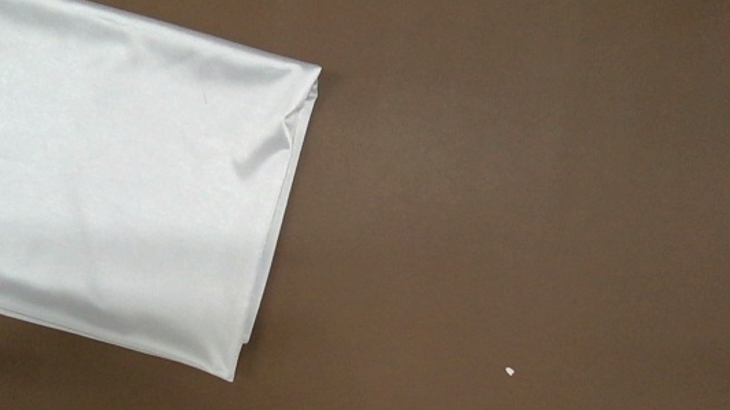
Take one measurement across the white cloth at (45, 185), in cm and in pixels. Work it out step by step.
Real size ≈ 34.4 cm
Opposite edges: (9, 315), (96, 6)
Apparent size = √((96 - 9)² + (315 - 6)²) = 321 px
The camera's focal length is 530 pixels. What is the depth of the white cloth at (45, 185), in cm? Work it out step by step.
Distance = focal length × real size / apparent size = 530 × 34.4 / 321 = 56.8 cm
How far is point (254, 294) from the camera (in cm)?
57.6
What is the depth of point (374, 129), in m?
0.565
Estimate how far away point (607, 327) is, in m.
0.584
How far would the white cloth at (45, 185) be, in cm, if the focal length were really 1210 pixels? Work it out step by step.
Distance = focal length × real size / apparent size = 1210 × 34.4 / 321 = 129.7 cm
